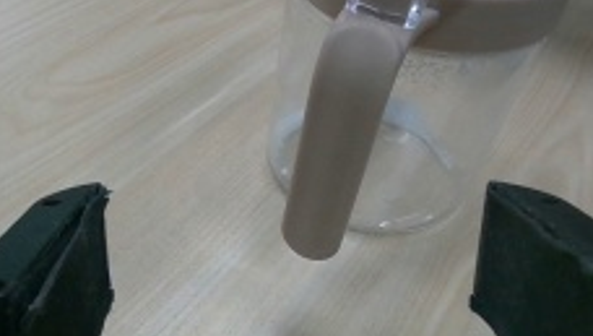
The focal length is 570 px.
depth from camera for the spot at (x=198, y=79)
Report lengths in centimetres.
25.4

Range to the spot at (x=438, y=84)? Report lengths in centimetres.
15.8

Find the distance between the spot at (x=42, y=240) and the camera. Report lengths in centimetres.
7.6

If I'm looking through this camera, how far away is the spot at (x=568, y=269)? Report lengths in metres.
0.081

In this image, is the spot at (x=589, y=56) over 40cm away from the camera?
nope

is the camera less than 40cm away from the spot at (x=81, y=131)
yep

